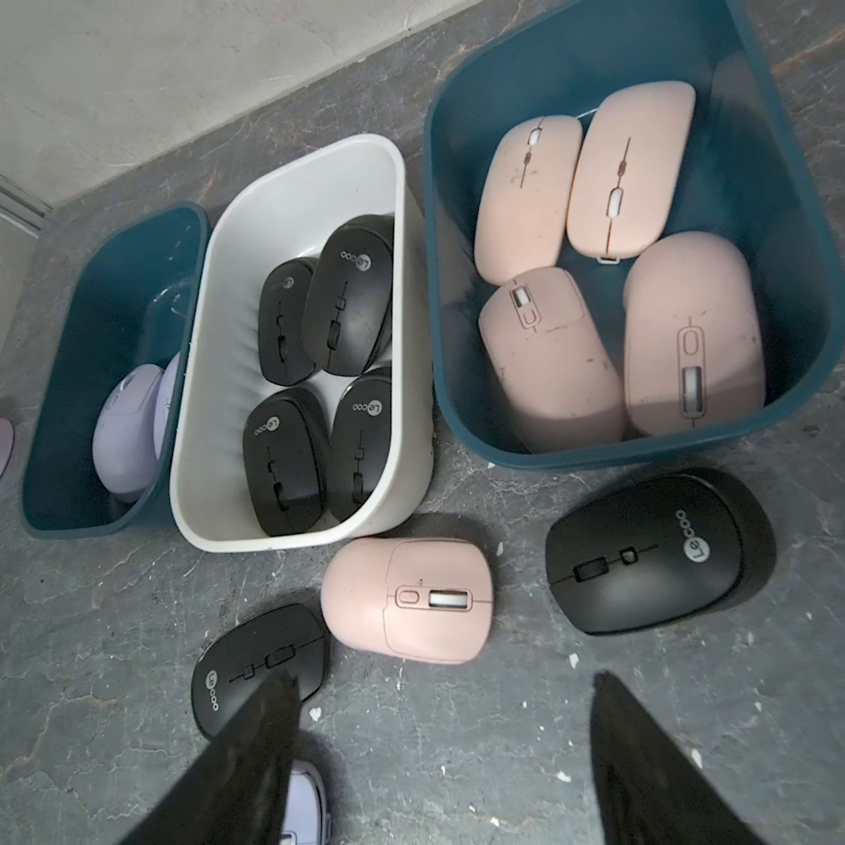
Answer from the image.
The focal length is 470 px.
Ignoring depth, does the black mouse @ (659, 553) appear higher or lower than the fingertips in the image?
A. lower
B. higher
B. higher
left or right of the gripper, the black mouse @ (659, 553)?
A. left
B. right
B. right
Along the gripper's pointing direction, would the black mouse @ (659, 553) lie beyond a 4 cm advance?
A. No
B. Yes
B. Yes
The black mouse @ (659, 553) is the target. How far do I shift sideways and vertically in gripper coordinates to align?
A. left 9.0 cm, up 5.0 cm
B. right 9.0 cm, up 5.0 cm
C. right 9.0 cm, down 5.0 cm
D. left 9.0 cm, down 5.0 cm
C. right 9.0 cm, down 5.0 cm
